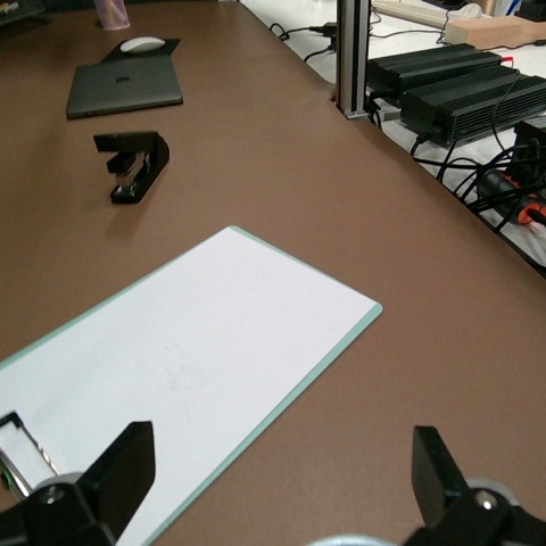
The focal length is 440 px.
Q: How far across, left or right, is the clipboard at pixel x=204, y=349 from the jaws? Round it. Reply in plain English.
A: The horizontal offset in the image from the tool tip to the clipboard at pixel x=204, y=349 is 0.09 m to the left.
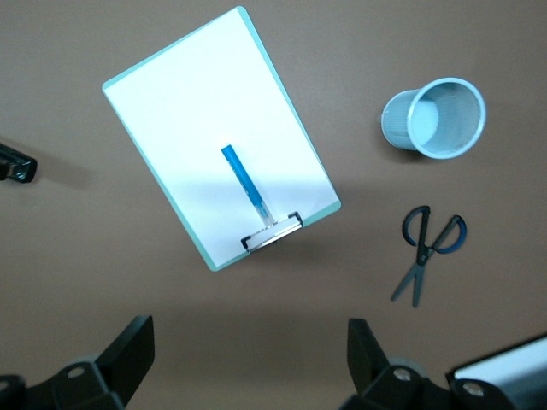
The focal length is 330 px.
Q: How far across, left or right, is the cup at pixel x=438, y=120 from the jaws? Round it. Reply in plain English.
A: The horizontal offset in the image from the tool tip to the cup at pixel x=438, y=120 is 0.24 m to the right.
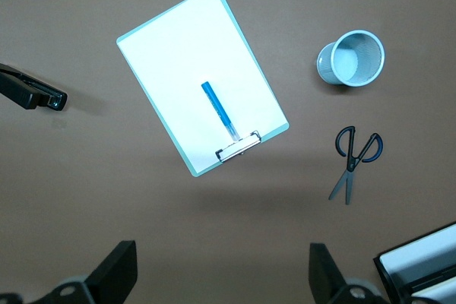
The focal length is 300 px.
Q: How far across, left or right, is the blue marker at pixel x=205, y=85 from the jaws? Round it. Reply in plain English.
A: The horizontal offset in the image from the tool tip to the blue marker at pixel x=205, y=85 is 0.06 m to the left.
